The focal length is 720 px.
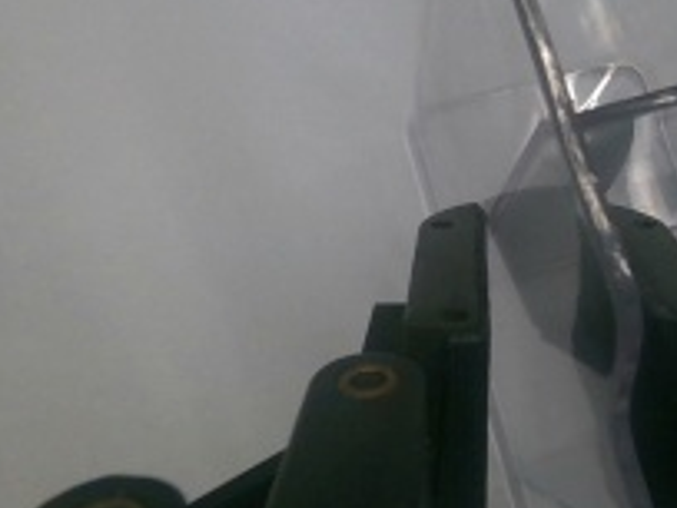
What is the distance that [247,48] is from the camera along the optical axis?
17.1 cm

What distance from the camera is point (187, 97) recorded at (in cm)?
16.9

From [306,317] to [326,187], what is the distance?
2.9 centimetres

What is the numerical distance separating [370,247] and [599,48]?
7.6 centimetres

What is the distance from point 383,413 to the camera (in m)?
0.06

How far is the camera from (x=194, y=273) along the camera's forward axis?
16.1 cm

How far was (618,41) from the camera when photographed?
17.0cm

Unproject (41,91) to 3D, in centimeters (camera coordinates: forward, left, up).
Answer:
(17.0, 6.5, 3.6)

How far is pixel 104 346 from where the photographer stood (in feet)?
0.52

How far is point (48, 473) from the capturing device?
0.506 ft

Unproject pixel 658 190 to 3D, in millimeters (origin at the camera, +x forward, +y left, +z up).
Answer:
(164, -77, 15)

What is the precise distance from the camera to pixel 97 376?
0.16 metres

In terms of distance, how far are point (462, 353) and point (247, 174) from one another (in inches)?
4.06

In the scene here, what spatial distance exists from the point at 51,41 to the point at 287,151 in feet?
0.19

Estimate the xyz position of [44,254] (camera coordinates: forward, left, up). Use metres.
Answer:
(0.163, 0.060, 0.000)

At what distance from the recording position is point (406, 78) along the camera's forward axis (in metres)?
0.17

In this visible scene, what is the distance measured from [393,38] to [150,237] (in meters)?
0.07
